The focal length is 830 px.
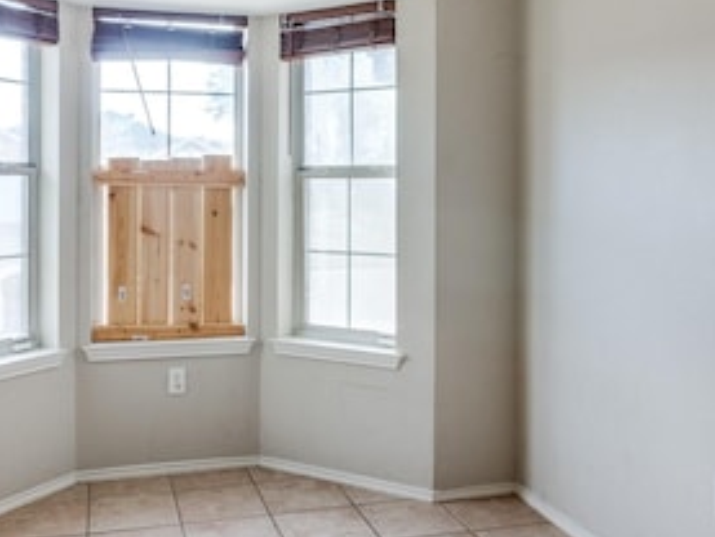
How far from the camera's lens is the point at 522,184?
11.2 feet

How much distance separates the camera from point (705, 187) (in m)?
2.42

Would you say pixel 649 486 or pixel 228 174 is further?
pixel 228 174

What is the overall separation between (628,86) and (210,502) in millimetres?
2251

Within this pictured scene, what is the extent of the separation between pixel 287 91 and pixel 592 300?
164 cm

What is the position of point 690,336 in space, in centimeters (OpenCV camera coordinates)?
(99, 20, 252)

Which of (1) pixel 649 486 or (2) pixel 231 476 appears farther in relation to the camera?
(2) pixel 231 476

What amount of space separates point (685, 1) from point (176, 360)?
251 cm

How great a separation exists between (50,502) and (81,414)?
377mm

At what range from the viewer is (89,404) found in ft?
11.9

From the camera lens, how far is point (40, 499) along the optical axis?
3.44 metres

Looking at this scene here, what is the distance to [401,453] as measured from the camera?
354 centimetres

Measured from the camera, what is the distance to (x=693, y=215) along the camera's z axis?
2483mm

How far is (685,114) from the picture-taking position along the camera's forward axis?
8.16 feet

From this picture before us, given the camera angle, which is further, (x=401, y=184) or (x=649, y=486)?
(x=401, y=184)

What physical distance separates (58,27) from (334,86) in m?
1.20

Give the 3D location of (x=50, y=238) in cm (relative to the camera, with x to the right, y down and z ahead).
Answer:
(-129, -13, 348)

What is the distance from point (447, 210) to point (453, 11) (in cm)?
81

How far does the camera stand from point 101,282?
3651mm

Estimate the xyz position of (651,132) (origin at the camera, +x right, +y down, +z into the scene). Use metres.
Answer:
(0.94, -0.44, 2.64)

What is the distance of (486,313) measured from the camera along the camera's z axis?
3.47m
